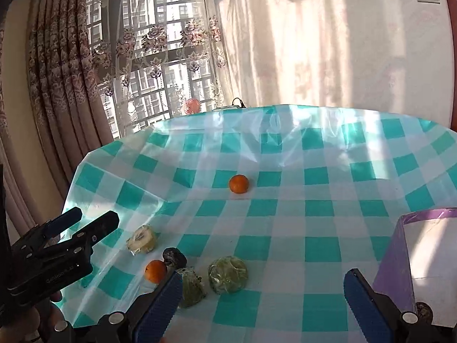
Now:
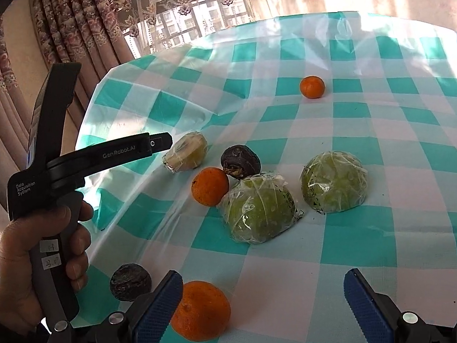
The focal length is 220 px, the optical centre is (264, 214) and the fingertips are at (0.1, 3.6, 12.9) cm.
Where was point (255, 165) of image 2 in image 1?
[182, 261]
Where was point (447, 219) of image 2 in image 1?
[301, 299]
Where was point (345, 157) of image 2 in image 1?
[231, 262]
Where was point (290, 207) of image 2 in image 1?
[197, 291]
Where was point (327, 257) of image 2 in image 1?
[216, 320]
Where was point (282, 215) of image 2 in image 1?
[192, 296]
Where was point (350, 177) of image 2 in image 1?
[231, 275]
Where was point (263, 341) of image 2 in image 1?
out of view
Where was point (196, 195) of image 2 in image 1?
[147, 277]
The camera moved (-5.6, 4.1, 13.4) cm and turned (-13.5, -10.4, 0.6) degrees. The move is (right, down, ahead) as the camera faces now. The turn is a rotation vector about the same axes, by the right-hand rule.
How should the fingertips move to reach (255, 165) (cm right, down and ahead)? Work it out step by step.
Same point in image 1: (182, 261)
Lens distortion: too large to triangulate
Depth by eye ≈ 20.0 cm
Right of the camera = (x - centre x) * depth / focal length = (255 - 264) * 20.0 / 220 = -0.8 cm
Down from the camera = (y - centre y) * depth / focal length = (165 - 214) * 20.0 / 220 = -4.5 cm
Offset = (right, down, depth) - fingertips = (-0.8, -4.5, 20.0) - (0.1, 3.6, 12.9) = (-0.9, -8.1, 7.1) cm
Between the fingers? no
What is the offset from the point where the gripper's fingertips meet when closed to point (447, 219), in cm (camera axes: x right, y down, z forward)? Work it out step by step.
Same point in image 1: (301, 299)
Lens distortion: too large to triangulate
Depth by eye ≈ 13.7 cm
Right of the camera ≈ 15.4 cm
Down from the camera ≈ 0.5 cm
Offset = (right, down, depth) - fingertips = (15.4, 0.5, 13.7) - (0.1, 3.6, 12.9) = (15.3, -3.1, 0.8) cm
Between the fingers? no
